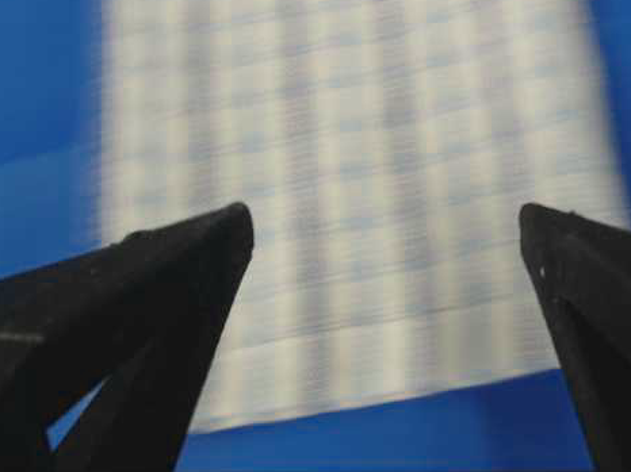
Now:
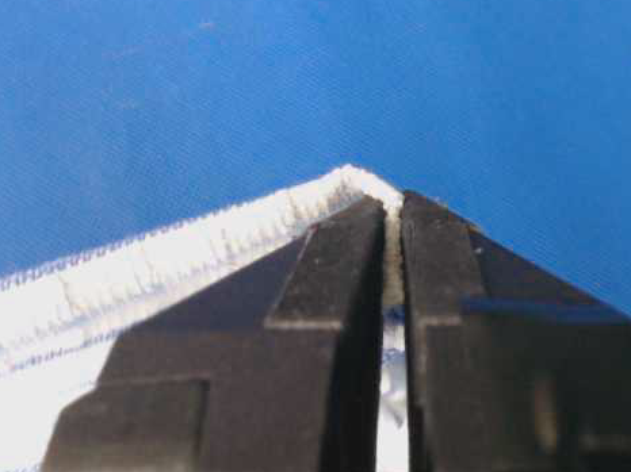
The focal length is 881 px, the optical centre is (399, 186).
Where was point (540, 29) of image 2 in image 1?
out of view
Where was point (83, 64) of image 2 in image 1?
out of view
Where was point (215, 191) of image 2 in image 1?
out of view
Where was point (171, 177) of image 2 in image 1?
out of view
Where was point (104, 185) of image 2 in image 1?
out of view
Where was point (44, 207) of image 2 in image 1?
out of view
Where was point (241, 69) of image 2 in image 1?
out of view
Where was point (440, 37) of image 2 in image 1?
out of view
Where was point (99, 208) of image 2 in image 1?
out of view
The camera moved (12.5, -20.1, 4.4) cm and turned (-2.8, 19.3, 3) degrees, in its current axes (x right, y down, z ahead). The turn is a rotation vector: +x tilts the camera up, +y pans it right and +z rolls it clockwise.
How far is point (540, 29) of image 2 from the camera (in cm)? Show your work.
Match in image 1: out of view, so can't triangulate
Estimated depth ≈ 29.6 cm
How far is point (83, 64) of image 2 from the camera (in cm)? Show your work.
Match in image 1: out of view, so can't triangulate
Estimated depth ≈ 26.7 cm
